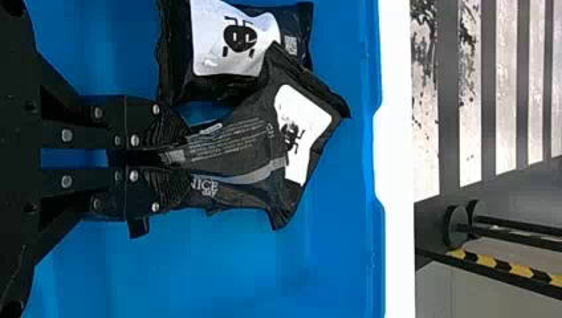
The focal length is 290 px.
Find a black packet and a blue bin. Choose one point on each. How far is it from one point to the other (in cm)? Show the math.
Black packet: pixel (218, 36), depth ≈ 19.0 cm
Blue bin: pixel (215, 266), depth ≈ 24.4 cm
Offset across the image ≈ 17.5 cm
Depth offset = 24.4 − 19.0 = 5.4 cm
Distance = √(offset across the image² + depth offset²) = √(17.5² + 5.4²) = 18.3 cm
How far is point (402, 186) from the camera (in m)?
0.392
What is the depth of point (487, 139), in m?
2.485
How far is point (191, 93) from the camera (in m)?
0.201
